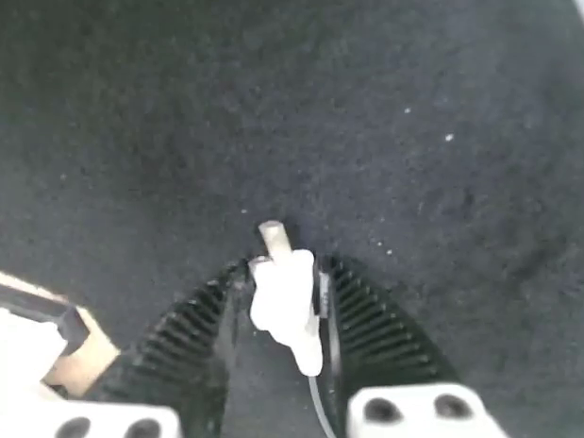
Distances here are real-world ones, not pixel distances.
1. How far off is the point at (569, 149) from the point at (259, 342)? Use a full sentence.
The estimated distance from the point at (569, 149) to the point at (259, 342) is 97 millimetres.
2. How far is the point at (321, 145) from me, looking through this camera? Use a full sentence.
Measured from the camera, the point at (321, 145) is 100 millimetres away.
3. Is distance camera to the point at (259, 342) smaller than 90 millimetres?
no
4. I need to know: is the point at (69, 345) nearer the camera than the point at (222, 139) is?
no
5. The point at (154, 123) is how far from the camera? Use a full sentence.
In camera coordinates, the point at (154, 123) has a depth of 101 millimetres.
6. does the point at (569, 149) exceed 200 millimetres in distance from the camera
no
